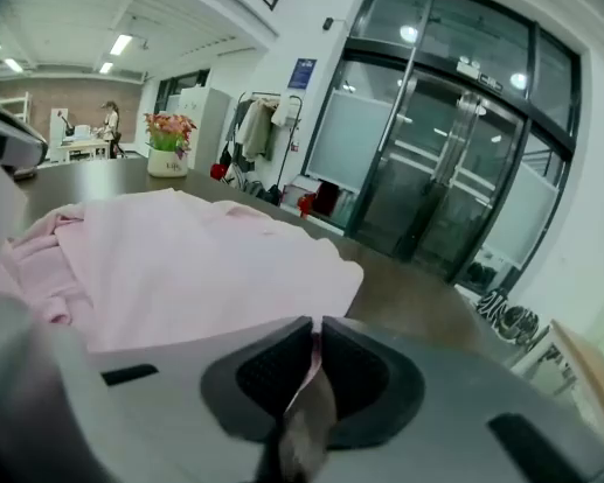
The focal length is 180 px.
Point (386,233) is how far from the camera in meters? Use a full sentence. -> Point (386,233) lies at roughly 2.16 m from the camera.
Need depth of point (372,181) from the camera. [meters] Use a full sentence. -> Point (372,181) is at a depth of 2.01 m.
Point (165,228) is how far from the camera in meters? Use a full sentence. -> The estimated depth of point (165,228) from the camera is 0.23 m.
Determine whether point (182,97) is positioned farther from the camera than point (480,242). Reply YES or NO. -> YES
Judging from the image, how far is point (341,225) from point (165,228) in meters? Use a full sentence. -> The real-world distance between point (341,225) and point (165,228) is approximately 2.35 m.
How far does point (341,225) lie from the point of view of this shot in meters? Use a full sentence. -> From the lens, point (341,225) is about 2.44 m away.
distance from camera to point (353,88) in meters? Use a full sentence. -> Point (353,88) has a depth from the camera of 1.77 m.
